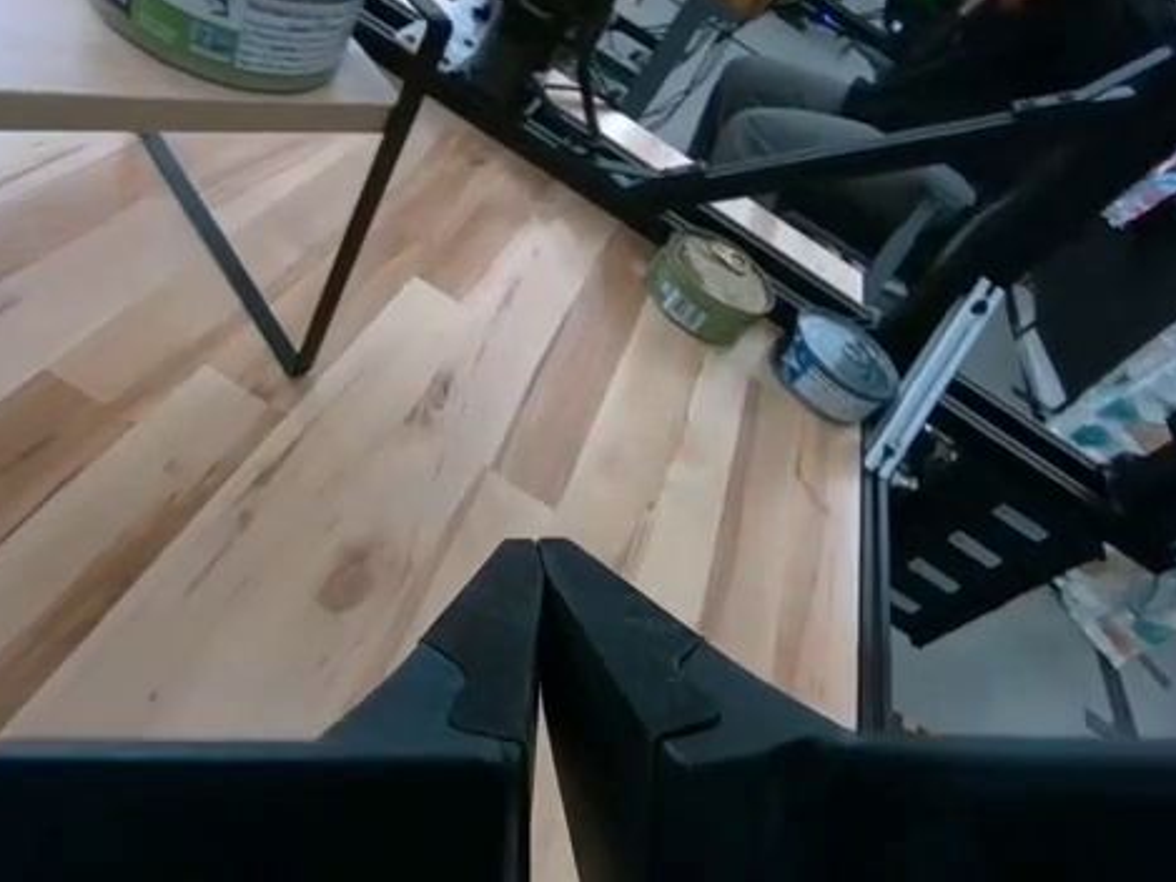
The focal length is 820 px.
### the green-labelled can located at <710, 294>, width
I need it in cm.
Approx. 8.2 centimeters.

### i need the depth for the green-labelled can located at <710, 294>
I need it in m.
Approx. 0.552 meters.

